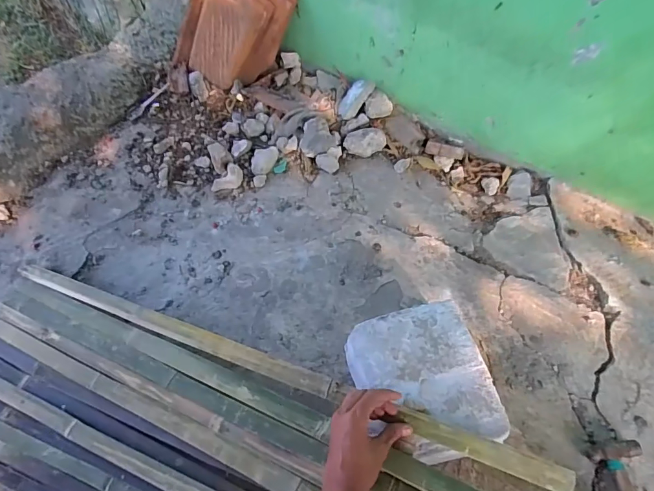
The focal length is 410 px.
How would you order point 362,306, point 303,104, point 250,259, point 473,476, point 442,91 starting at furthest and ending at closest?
1. point 303,104
2. point 442,91
3. point 250,259
4. point 362,306
5. point 473,476

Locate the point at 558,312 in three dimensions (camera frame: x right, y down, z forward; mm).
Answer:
(436, 129, 791)

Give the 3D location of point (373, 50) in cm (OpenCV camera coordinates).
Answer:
(11.6, -49.2, 108.7)

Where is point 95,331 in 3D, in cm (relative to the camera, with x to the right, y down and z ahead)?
(-42.5, 15.9, 73.1)

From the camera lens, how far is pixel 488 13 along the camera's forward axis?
0.860 meters

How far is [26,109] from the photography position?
1082 mm

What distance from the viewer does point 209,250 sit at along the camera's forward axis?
3.024 feet

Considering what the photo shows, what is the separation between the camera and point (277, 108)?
3.769 feet

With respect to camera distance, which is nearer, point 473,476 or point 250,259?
point 473,476

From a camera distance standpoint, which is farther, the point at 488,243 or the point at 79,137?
the point at 79,137

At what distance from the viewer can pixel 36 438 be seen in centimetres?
62.9

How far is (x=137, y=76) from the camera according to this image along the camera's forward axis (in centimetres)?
121.4

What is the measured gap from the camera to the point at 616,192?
3.003 feet

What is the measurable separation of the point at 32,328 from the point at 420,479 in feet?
2.421

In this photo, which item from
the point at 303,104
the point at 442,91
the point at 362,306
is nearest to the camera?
the point at 362,306

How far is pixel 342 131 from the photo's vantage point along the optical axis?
109.2cm

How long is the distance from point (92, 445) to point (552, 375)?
2.520 ft

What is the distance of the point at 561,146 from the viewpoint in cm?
92.1

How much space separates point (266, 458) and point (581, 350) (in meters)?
0.579

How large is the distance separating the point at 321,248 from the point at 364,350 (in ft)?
1.016

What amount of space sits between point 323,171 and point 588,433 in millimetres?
751

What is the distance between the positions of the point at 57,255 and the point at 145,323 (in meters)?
0.351

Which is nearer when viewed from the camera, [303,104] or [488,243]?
[488,243]
